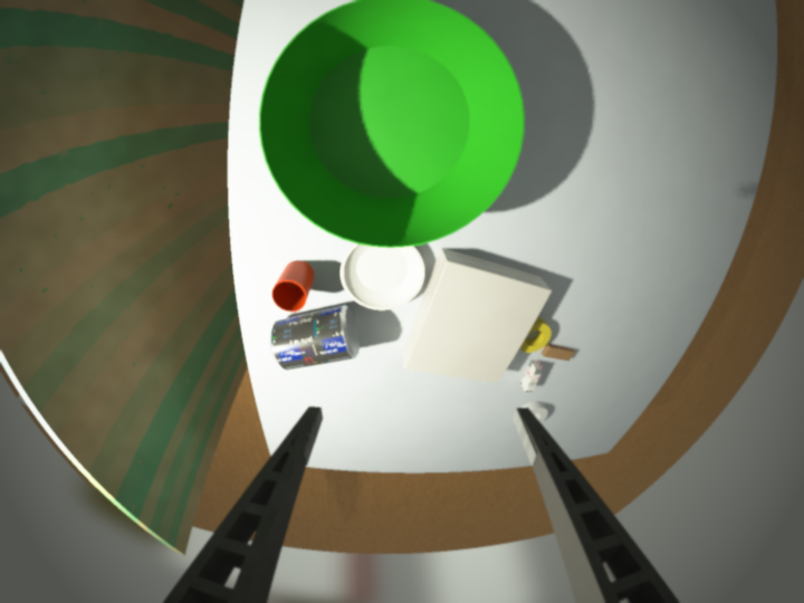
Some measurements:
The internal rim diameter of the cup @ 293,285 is 4.3 cm.
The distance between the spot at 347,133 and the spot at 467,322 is 28.3 cm.
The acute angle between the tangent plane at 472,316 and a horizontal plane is 0 degrees.
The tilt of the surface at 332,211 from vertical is 14 degrees.
